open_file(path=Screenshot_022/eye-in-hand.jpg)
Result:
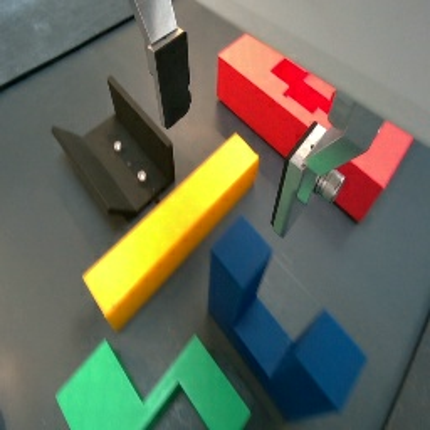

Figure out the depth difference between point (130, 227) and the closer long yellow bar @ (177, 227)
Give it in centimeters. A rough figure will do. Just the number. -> 4
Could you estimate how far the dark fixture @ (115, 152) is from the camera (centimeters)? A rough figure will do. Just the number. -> 33
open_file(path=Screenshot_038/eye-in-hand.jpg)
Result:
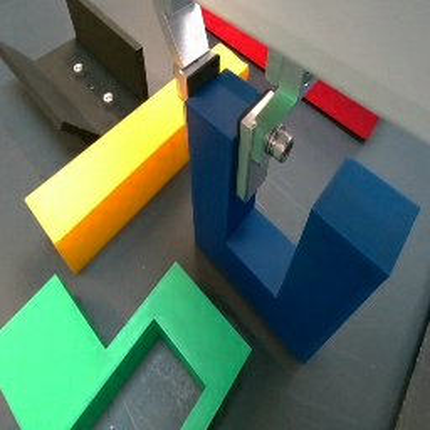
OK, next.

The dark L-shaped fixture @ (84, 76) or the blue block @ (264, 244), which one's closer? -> blue block
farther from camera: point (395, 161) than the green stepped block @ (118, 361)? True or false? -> true
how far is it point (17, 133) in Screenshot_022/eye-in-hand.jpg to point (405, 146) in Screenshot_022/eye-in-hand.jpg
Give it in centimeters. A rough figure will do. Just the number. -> 47
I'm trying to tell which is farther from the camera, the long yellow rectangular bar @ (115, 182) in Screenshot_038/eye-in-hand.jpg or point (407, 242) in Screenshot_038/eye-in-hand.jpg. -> point (407, 242) in Screenshot_038/eye-in-hand.jpg
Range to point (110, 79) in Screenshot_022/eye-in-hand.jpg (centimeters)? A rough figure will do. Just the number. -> 32
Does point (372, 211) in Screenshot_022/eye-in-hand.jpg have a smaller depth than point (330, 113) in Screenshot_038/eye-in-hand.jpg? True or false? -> false
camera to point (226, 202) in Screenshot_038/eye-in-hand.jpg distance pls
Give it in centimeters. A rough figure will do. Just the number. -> 15
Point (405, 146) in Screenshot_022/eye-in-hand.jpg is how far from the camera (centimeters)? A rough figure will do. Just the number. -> 28
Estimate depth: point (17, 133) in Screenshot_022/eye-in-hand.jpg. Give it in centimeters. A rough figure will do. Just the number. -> 35
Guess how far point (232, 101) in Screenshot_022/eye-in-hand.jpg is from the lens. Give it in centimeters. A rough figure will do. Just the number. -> 36
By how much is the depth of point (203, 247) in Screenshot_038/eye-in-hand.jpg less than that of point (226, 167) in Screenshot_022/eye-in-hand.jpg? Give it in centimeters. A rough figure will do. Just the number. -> 8
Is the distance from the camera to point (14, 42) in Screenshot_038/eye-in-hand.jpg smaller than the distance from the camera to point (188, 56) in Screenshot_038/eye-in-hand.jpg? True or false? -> false
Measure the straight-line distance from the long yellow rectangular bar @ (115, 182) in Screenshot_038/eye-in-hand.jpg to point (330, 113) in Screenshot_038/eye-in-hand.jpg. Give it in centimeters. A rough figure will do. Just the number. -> 22
